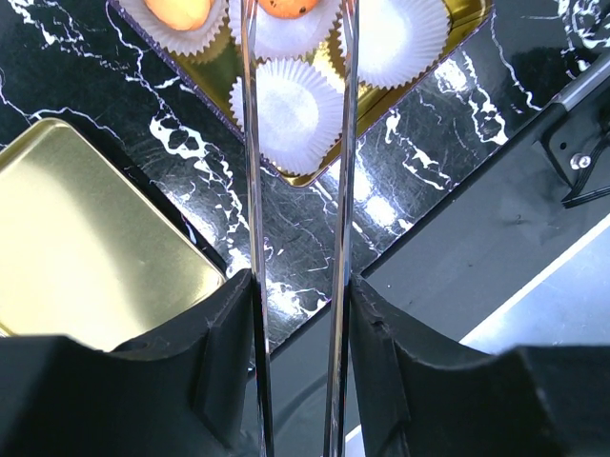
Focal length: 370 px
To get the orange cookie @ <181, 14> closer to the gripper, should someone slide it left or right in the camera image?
right
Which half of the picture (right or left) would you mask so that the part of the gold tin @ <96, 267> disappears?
left
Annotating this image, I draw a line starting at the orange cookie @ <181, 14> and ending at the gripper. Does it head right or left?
right
